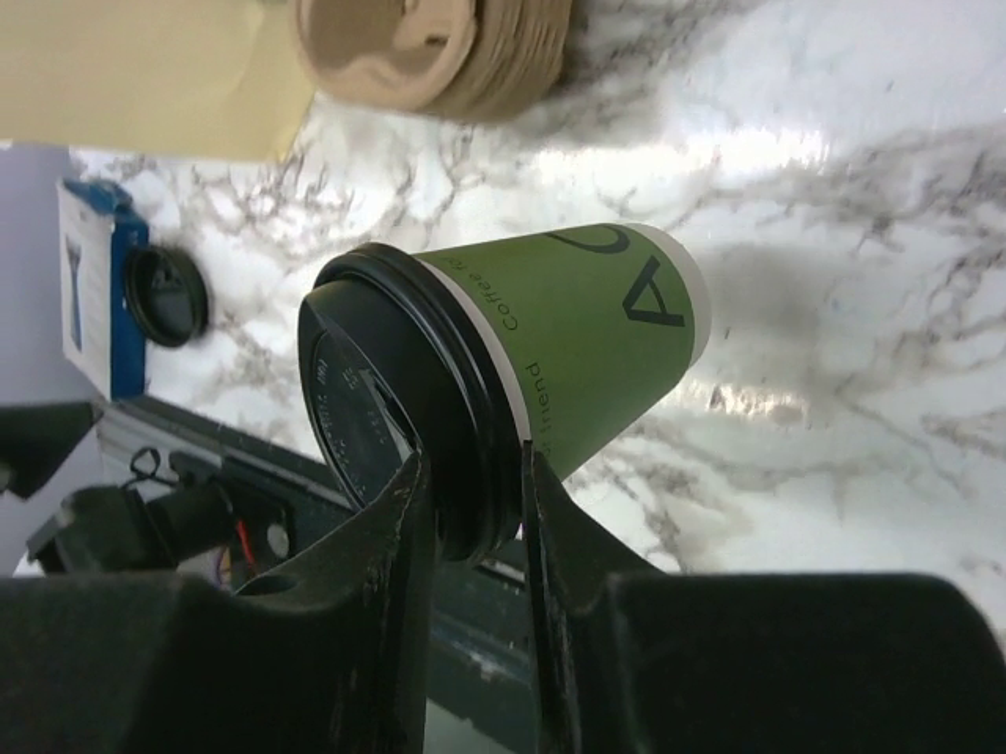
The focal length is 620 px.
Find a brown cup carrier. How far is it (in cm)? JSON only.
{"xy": [477, 62], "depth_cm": 22.2}
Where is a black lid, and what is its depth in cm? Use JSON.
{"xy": [162, 281], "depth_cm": 54.2}
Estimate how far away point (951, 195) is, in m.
0.218
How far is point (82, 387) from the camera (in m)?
0.714
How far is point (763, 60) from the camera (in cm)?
24.4
